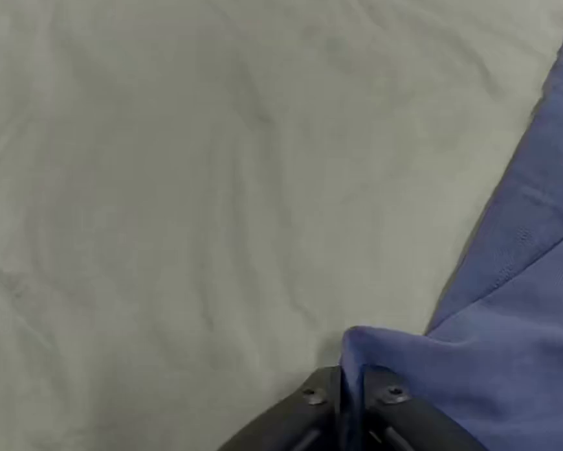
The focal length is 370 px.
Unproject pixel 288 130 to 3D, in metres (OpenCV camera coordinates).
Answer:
(0.002, -0.044, 0.166)

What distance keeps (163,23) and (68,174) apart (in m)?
0.137

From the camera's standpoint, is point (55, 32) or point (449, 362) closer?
point (449, 362)

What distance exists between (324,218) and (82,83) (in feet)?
0.569

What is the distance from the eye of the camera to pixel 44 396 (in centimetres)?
10.9

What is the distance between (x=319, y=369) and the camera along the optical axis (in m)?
0.114

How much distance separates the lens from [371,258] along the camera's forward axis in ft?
0.435

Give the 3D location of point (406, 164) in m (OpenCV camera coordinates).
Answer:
(0.054, -0.027, 0.153)

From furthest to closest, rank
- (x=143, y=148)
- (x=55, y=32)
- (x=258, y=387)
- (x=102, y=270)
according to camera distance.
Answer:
(x=55, y=32), (x=143, y=148), (x=102, y=270), (x=258, y=387)

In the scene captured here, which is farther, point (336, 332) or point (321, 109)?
point (321, 109)

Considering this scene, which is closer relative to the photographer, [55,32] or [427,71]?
[427,71]

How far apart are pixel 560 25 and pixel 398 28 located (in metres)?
0.179

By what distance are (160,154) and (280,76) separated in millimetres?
77

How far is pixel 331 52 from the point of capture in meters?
0.199

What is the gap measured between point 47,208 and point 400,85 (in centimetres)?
18.8

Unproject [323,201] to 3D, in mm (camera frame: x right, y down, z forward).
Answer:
(16, -9, 145)

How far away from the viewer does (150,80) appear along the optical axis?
0.635 ft

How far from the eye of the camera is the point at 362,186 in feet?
0.487

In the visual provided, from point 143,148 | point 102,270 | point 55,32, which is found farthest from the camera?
point 55,32

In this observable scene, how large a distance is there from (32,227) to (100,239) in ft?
0.136

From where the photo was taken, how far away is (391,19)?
0.222 m

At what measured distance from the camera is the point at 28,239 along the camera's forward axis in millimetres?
144

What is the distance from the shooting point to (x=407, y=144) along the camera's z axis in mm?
159
